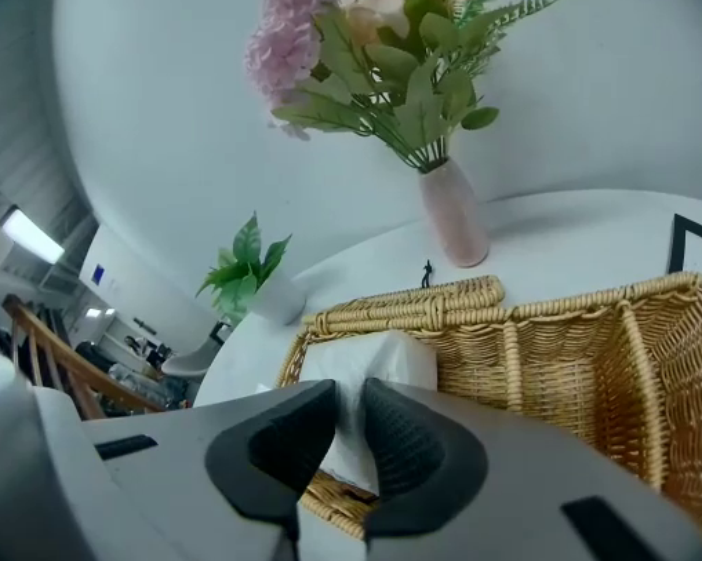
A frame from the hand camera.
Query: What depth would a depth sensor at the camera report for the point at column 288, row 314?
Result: 15 inches
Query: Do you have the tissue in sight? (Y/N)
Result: Y
